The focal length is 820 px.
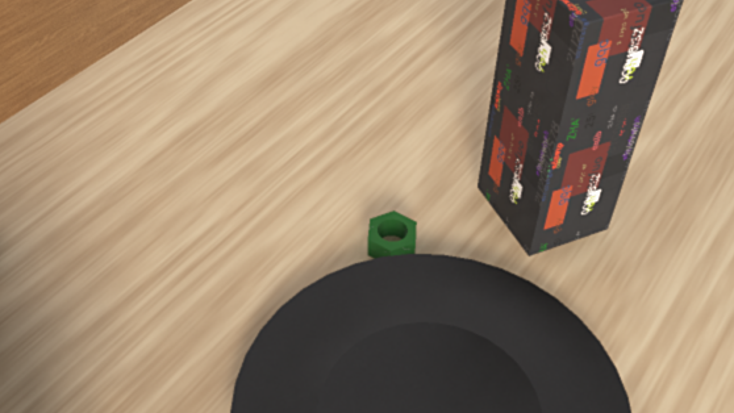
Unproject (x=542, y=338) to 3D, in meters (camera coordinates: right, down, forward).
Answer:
(0.107, 0.081, 0.500)

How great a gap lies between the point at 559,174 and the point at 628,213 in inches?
4.27

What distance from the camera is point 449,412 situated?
1.548 ft

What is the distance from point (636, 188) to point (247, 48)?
0.35m

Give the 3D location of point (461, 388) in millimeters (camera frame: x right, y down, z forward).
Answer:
(55, 107, 483)

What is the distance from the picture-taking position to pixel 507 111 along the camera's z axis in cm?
53.0

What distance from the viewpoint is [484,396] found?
0.48 m

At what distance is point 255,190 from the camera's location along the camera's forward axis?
0.60m

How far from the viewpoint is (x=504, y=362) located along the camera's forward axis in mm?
496

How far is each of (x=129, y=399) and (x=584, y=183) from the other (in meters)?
0.31

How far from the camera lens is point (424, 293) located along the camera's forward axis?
52.4 centimetres

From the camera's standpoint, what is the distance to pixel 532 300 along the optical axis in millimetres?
517

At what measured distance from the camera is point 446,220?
0.58 m
